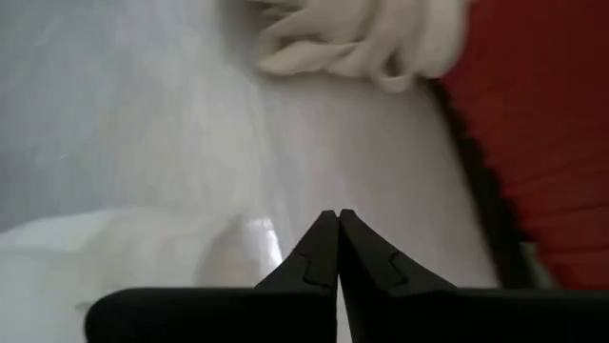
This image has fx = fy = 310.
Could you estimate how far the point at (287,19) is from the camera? 0.289 m
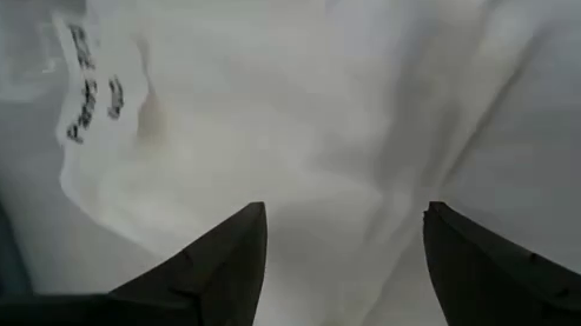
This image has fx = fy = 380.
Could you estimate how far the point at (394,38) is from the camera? 0.121 m
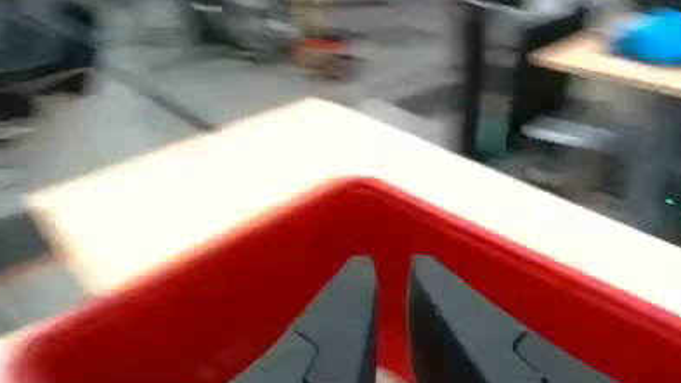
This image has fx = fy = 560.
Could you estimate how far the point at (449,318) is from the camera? 0.079 m
